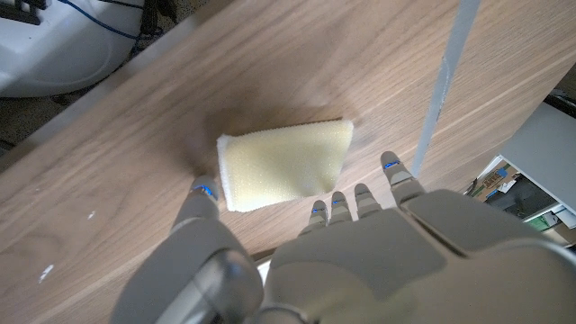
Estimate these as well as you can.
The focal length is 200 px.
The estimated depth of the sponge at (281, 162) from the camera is 15.7 centimetres.
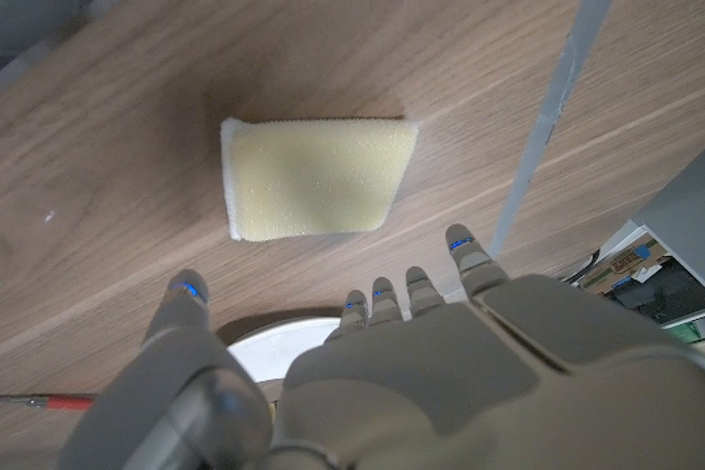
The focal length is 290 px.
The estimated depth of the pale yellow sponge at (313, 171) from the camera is 15.9 centimetres.
